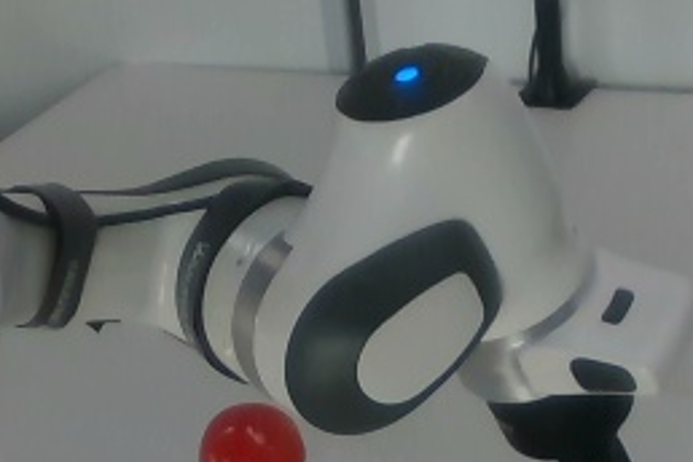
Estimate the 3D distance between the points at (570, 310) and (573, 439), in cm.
8.5
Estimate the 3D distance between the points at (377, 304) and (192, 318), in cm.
11.2
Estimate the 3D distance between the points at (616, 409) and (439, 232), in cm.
17.7
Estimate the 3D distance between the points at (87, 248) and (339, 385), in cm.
13.7
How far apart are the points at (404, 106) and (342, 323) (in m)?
0.099
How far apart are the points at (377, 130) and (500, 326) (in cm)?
12.3
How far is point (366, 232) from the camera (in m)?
0.714
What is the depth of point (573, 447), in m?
0.848
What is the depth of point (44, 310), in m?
0.750
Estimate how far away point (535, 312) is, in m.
0.779
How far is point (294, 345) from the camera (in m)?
0.713
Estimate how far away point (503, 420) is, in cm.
85.3
